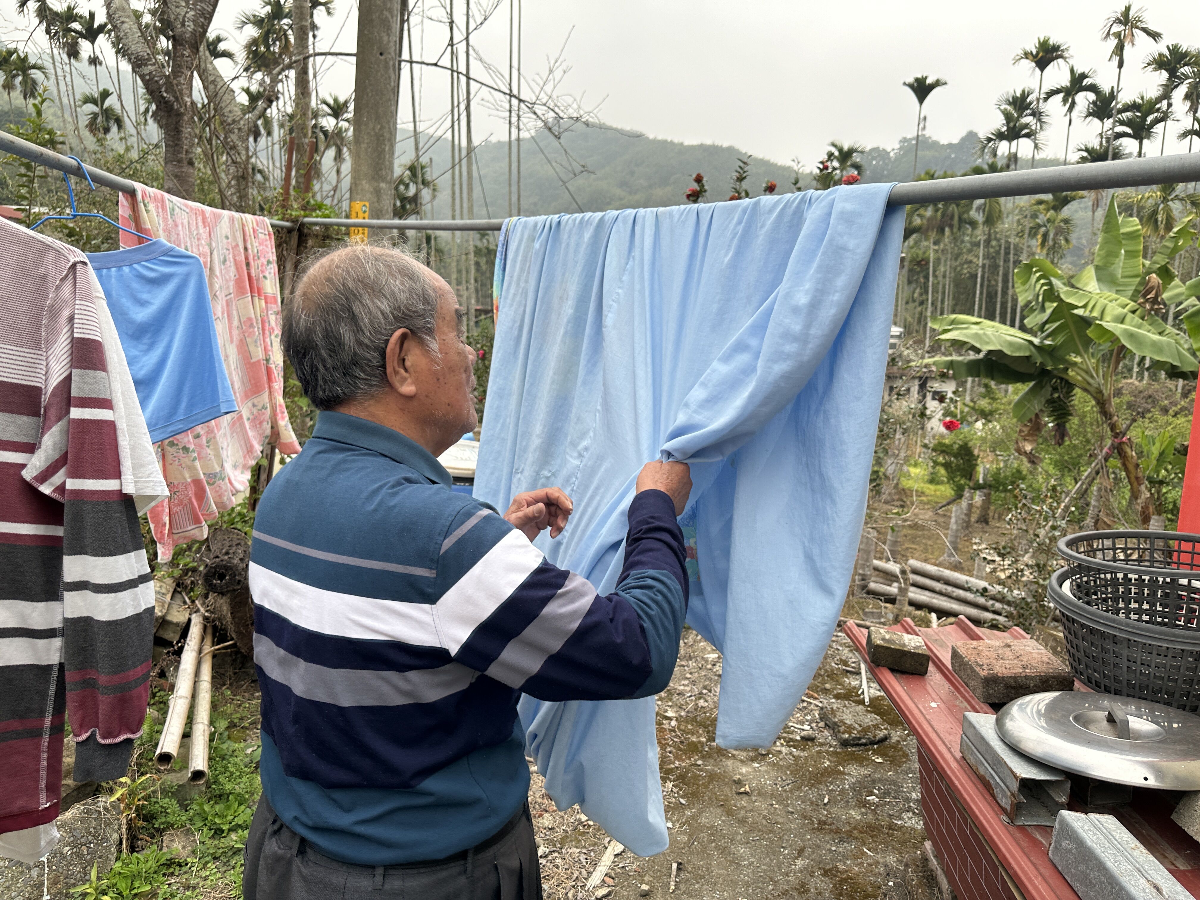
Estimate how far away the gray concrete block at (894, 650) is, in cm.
236.9
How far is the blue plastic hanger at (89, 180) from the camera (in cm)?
186.3
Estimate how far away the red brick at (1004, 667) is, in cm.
202.9
